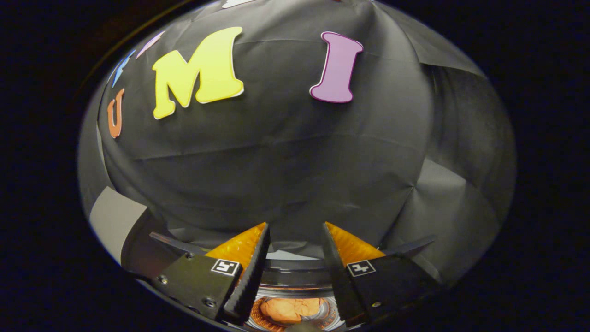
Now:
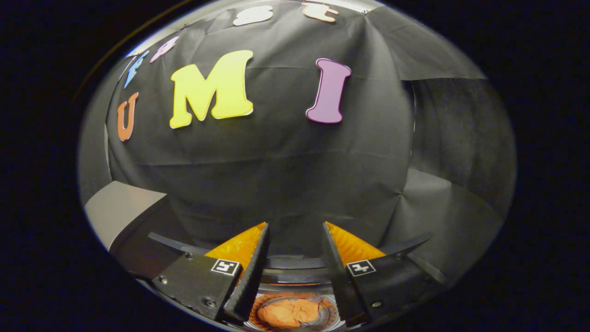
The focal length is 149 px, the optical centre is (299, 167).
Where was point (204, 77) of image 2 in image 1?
[186, 60]
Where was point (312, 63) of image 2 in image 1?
[316, 36]
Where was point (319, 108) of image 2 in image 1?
[326, 85]
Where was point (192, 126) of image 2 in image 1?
[176, 114]
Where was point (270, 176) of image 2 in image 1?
[269, 163]
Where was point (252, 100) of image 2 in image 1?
[242, 79]
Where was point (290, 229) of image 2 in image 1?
[292, 217]
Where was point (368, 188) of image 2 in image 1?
[377, 177]
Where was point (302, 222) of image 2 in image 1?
[305, 210]
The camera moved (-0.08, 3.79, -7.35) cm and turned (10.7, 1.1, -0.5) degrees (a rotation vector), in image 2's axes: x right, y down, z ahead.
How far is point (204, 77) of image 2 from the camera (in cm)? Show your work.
Same point in image 1: (186, 60)
Lens distortion: too large to triangulate
Depth ≈ 34.7 cm
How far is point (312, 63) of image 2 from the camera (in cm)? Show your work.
Same point in image 1: (316, 36)
Lens distortion: too large to triangulate
Depth ≈ 39.6 cm
